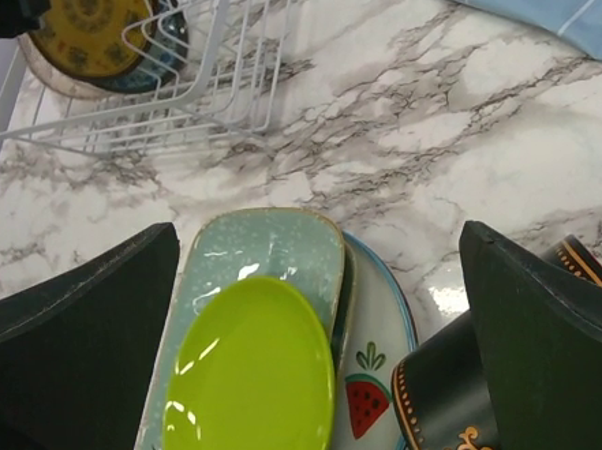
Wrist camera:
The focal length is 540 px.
**Question:** Is the claw currently positioned right of the green plate at x=250, y=389?
A. Yes B. No
**Answer:** A

**Question:** Would the gripper's fingertips need to travel 0.4 m or less in a straight line to reach the teal plate at x=296, y=246?
A. Yes B. No
**Answer:** A

**Question:** If the teal plate at x=296, y=246 is your reference, is the green plate at x=250, y=389 up or down in this image?
A. up B. down
**Answer:** B

